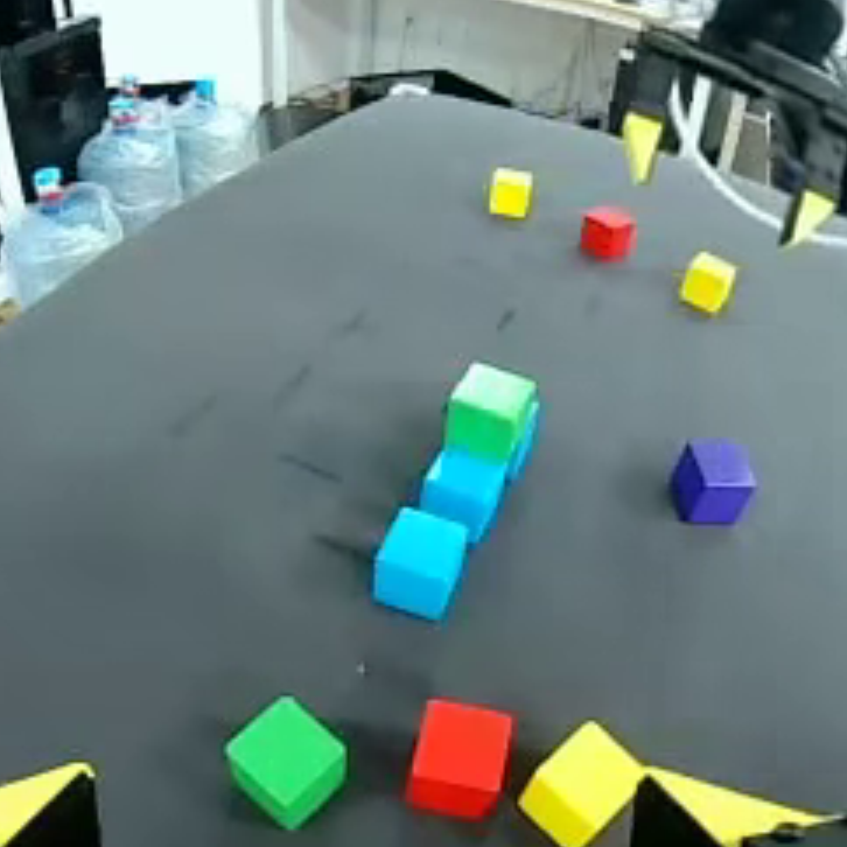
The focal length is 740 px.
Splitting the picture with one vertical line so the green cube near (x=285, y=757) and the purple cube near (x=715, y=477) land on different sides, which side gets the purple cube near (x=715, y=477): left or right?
Right
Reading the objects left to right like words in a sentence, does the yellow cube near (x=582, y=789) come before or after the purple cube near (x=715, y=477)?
Before
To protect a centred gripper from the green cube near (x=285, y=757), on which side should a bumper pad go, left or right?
Left
